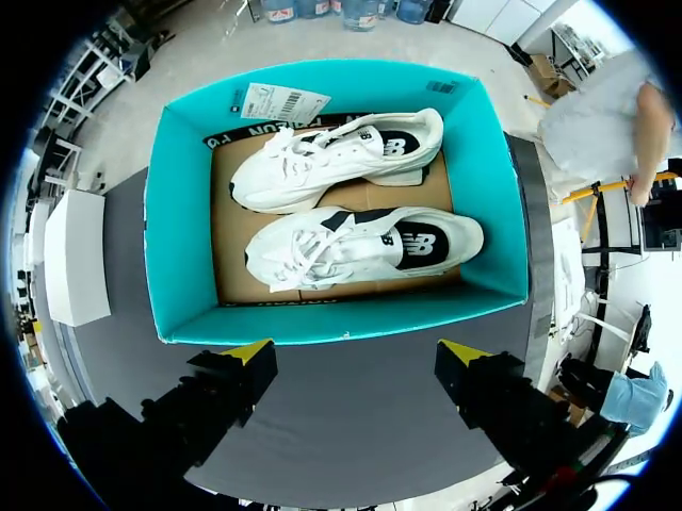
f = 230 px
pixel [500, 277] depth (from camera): 0.235 m
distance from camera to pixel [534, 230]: 0.362 m
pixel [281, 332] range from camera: 0.184 m
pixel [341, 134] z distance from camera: 0.229 m
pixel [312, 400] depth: 0.333 m
